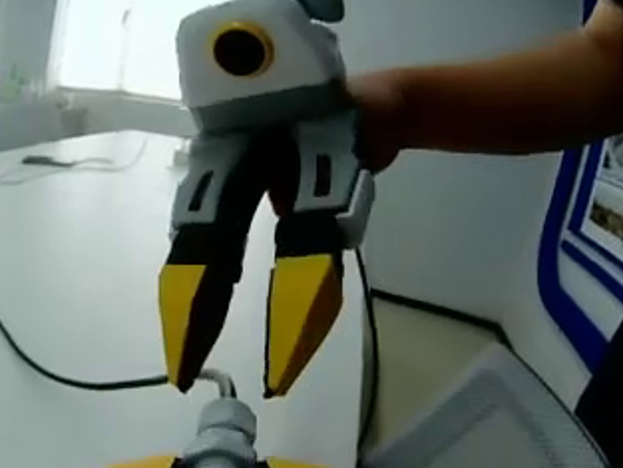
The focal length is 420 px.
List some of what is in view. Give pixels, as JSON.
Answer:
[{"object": "black cord", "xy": [6, 335]}, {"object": "grey cable gland", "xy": [223, 441]}]

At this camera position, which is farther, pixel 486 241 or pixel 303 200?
pixel 486 241

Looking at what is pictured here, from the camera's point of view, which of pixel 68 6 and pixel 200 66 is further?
pixel 68 6

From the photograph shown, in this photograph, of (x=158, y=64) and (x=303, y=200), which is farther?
(x=158, y=64)

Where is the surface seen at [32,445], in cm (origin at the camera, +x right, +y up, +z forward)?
(-21.7, -17.0, 25.2)

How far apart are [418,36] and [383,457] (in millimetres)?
2373

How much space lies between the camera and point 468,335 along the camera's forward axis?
2499mm

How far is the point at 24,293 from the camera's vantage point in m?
0.45

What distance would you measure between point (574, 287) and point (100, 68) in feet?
10.34

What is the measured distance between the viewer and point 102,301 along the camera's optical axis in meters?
0.49

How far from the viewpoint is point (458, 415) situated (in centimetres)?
29.9

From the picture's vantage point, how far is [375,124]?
257 mm

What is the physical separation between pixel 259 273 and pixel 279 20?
0.55 metres

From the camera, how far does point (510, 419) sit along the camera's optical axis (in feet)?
0.85

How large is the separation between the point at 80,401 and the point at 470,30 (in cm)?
256.4

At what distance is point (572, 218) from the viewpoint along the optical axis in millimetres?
1816

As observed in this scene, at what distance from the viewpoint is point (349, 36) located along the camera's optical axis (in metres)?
2.27

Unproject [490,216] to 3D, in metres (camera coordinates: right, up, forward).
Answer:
(1.099, 0.124, 2.410)
